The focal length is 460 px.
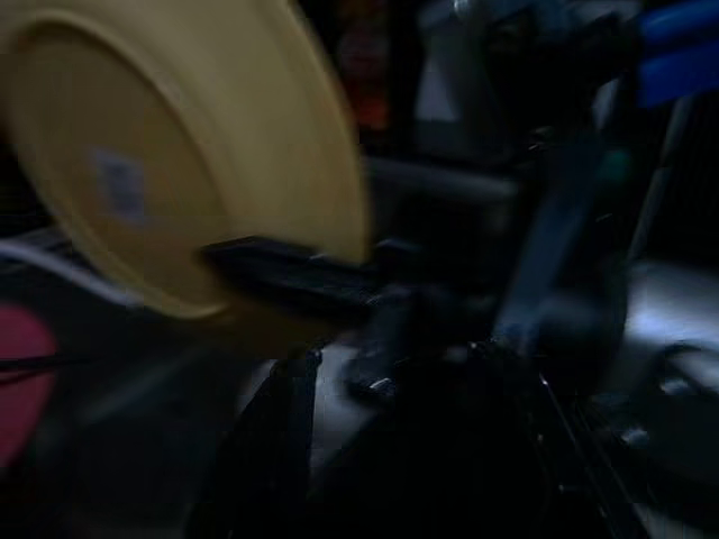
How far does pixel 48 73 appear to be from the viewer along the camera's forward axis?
0.179 meters

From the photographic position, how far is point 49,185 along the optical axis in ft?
0.718

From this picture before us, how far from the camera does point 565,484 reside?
0.215ft

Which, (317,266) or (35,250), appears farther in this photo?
(35,250)

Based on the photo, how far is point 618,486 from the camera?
64 mm

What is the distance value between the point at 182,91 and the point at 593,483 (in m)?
0.150

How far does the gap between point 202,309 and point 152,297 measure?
0.109 ft

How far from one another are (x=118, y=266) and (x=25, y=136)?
0.071m

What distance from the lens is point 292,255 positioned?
0.489ft

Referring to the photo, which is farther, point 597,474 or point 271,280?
point 271,280

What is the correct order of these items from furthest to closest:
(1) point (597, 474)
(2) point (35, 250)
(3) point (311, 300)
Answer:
1. (2) point (35, 250)
2. (3) point (311, 300)
3. (1) point (597, 474)

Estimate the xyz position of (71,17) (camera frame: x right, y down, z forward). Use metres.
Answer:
(-0.098, -0.086, 0.153)

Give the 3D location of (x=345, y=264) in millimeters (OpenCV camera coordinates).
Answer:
(-5, -2, 145)

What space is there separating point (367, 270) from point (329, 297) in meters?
0.015

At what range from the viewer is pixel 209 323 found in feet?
0.660

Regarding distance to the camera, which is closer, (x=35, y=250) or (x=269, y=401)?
(x=269, y=401)

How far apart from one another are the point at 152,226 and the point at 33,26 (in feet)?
0.268

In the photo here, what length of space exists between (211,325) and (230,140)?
0.088 metres

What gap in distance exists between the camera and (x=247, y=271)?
0.153 metres

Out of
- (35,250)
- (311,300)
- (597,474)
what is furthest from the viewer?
(35,250)

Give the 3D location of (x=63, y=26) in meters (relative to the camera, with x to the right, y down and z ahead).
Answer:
(-0.104, -0.086, 0.159)

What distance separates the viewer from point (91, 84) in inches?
6.69

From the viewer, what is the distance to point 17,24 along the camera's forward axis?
0.547 ft
